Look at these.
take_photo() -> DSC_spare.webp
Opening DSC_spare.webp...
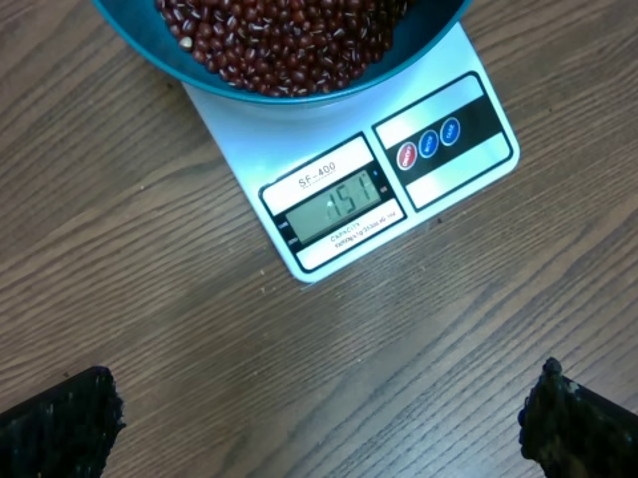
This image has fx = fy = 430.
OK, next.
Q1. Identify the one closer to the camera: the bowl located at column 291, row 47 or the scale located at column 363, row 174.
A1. The bowl

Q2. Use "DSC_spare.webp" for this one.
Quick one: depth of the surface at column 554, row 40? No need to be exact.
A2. 26 cm

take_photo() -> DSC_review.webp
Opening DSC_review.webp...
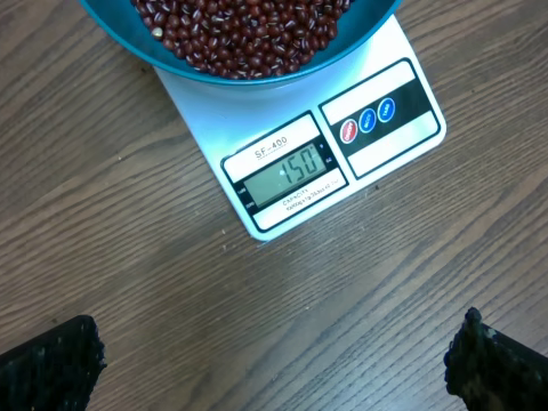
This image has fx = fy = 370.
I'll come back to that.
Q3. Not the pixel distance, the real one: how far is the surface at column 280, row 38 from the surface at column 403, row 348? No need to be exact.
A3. 22 cm

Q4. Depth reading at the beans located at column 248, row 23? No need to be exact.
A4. 20 cm

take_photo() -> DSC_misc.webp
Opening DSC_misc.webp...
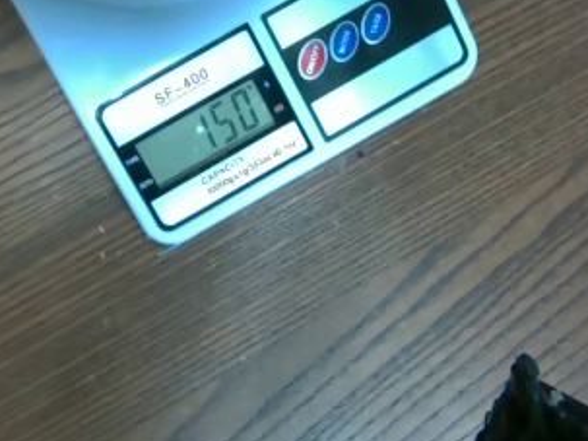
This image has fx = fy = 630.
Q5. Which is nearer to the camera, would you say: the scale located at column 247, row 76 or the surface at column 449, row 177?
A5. The scale located at column 247, row 76

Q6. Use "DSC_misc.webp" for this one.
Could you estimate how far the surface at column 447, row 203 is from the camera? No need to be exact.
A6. 28 cm

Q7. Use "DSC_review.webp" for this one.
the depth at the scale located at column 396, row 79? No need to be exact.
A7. 24 cm

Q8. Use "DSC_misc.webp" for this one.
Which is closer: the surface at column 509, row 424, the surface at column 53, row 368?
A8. The surface at column 509, row 424

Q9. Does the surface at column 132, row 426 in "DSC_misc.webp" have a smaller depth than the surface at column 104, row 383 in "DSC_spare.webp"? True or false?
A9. False

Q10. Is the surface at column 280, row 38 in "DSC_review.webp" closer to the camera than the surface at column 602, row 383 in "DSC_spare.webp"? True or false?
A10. True

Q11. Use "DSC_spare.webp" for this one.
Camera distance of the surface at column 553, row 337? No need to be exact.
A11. 26 cm

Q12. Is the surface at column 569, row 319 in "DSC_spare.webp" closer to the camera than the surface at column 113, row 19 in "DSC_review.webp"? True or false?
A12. False

